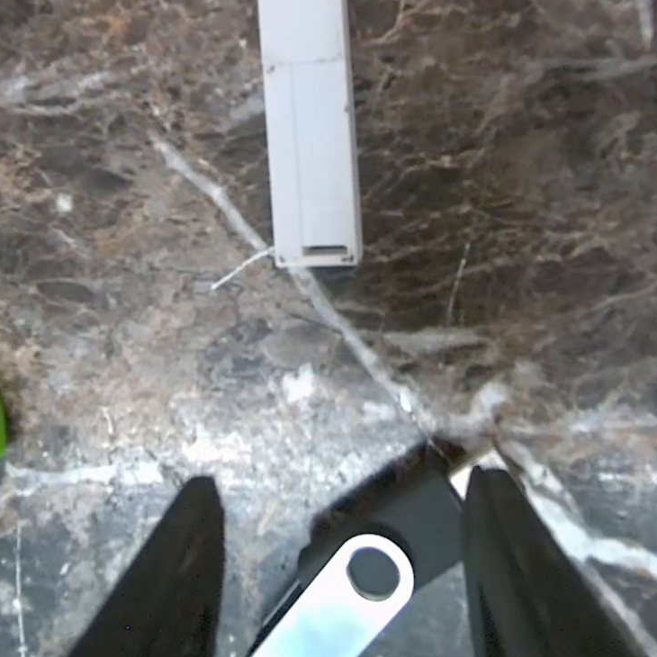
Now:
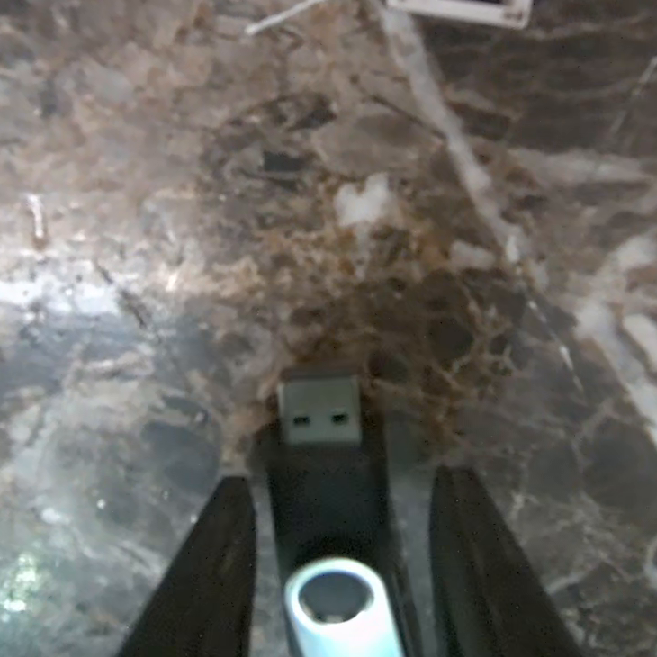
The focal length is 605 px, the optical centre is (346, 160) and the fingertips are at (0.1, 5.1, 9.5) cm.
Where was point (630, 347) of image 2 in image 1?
[512, 467]
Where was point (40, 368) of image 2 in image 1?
[120, 525]
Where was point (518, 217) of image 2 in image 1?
[403, 379]
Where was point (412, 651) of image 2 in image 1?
out of view
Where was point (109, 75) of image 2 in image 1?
[140, 327]
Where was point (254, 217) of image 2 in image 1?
[234, 403]
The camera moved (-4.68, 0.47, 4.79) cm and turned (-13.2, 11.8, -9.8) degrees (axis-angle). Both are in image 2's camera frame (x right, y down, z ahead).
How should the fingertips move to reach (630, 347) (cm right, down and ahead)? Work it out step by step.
In image 1: (512, 467)
Lens distortion: small
With the camera's turn undone = (512, 467) rotated by (13.2, -11.8, 9.8) degrees = (338, 313)
Disparity in x = 338 - 630 = -292 px
Pixels from centre = 338 - 346 = -8 px
Depth = (focal length × move right - pixels from centre × move ahead) / disparity = (605 × (-4.68) - (-8) × 4.79) / (-292) = (-2831.4 - (-38.32)) / (-292) = -2793.08 / (-292) = 9.6 cm
Right of the camera ≈ 4.5 cm
Down from the camera ≈ 2.8 cm
Offset = (right, down, depth) - fingertips = (4.5, 2.8, 9.6) - (0.1, 5.1, 9.5) = (4.4, -2.3, 0.1) cm
Between the fingers? no
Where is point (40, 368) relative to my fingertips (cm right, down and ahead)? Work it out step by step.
In image 1: (120, 525)
Lens distortion: small
With the camera's turn undone = (120, 525) rotated by (13.2, -11.8, 9.8) degrees = (-54, 331)
Disparity in x = -54 - 40 = -94 px
Pixels from centre = -54 - 346 = -400 px
Depth = (focal length × move right - pixels from centre × move ahead) / disparity = (605 × (-4.68) - (-400) × 4.79) / (-94) = (-2831.4 - (-1916)) / (-94) = -915.4 / (-94) = 9.7 cm
Right of the camera ≈ -4.9 cm
Down from the camera ≈ 3.1 cm
Offset = (right, down, depth) - fingertips = (-4.9, 3.1, 9.7) - (0.1, 5.1, 9.5) = (-5.0, -2.0, 0.2) cm
Between the fingers? maybe
